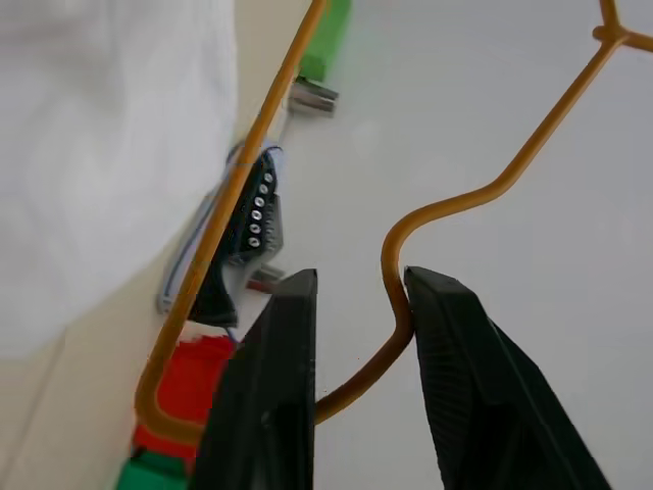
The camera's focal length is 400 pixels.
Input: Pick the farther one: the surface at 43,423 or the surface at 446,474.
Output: The surface at 43,423
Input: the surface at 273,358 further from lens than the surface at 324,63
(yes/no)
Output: No
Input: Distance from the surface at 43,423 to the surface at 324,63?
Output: 0.611 m
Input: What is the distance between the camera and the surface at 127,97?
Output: 0.210 m
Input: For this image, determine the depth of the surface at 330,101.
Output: 0.690 m
